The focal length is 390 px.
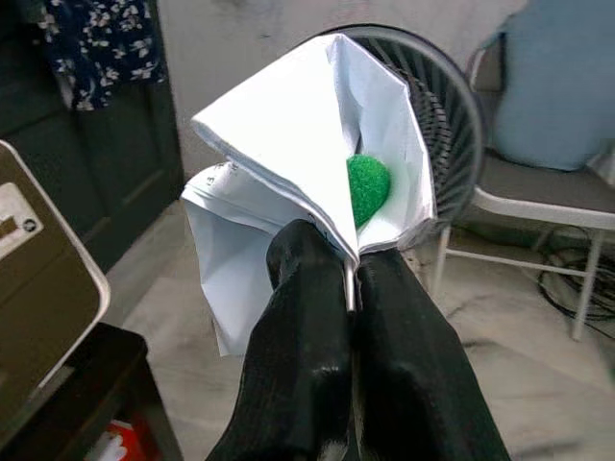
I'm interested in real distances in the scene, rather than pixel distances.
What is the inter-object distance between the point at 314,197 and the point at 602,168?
4.025 feet

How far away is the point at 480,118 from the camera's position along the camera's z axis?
0.39 metres

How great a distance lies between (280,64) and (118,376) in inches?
19.25

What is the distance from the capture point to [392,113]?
10.4 centimetres

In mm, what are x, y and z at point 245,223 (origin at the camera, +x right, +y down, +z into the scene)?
(-18, -1, 115)

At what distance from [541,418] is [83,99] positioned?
3.989 feet

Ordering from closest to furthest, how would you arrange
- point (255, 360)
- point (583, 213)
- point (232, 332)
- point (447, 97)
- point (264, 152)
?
point (255, 360)
point (264, 152)
point (232, 332)
point (447, 97)
point (583, 213)

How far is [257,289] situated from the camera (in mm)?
124

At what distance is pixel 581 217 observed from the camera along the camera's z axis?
0.86 m

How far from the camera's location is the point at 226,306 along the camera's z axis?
124 millimetres

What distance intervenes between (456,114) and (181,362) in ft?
2.72

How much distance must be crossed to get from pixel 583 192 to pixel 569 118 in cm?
19.5

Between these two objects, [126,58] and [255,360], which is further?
[126,58]

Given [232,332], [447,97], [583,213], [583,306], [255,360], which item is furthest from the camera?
[583,306]

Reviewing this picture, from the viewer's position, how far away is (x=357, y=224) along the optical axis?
91 millimetres

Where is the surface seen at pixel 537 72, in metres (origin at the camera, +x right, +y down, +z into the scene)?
(0.566, -0.382, 0.951)

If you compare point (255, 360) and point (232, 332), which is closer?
point (255, 360)

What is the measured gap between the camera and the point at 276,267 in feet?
0.28

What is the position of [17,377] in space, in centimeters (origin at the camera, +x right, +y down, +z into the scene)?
(-24.8, 12.8, 33.8)

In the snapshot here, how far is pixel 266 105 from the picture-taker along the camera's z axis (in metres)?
0.09

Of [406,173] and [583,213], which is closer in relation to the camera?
[406,173]

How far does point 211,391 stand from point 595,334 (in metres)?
1.00

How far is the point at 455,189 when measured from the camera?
41.7cm
